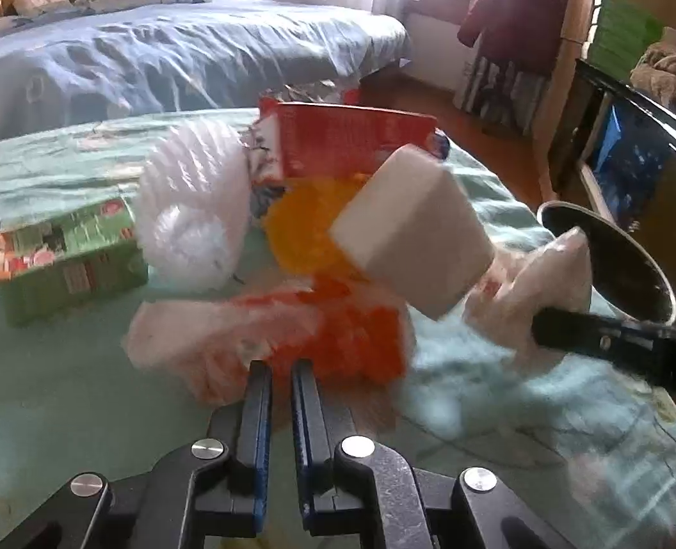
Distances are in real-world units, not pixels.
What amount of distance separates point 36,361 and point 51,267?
0.160ft

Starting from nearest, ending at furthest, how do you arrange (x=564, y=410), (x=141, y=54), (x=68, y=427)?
(x=68, y=427) < (x=564, y=410) < (x=141, y=54)

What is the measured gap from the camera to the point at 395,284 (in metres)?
0.13

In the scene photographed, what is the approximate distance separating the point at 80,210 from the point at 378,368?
0.616ft

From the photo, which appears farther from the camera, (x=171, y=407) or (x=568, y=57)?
(x=568, y=57)

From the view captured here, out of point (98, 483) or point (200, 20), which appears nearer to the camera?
point (98, 483)

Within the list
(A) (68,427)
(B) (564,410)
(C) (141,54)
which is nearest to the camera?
(A) (68,427)

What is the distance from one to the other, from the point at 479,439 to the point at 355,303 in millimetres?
90

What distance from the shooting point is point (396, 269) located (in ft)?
0.43

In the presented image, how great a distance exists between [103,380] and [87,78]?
43.9 centimetres

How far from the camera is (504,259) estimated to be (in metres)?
0.17

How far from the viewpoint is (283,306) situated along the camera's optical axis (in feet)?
0.51

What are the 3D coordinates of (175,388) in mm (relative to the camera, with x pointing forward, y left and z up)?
(161, 72, -52)

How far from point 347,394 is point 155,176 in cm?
13.6

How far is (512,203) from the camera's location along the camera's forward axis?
1.139 feet

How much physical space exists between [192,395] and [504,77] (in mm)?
2594

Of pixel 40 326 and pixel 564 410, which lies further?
pixel 564 410

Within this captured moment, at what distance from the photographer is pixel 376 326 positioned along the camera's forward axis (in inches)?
6.63

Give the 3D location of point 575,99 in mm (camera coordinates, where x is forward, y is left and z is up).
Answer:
(1279, -993, 690)

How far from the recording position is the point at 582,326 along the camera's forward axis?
0.466ft

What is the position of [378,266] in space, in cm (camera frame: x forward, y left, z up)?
(12.9, -1.3, 0.3)

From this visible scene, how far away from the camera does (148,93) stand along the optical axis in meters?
0.46

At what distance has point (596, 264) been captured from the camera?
43.9 cm
